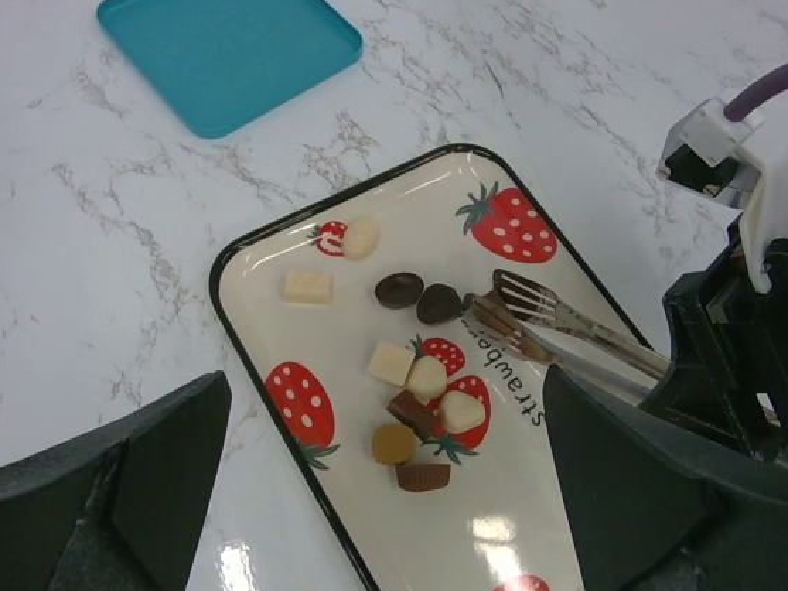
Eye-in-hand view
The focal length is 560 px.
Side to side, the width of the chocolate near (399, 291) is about 34 millimetres.
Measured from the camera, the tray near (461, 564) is 358 millimetres away.
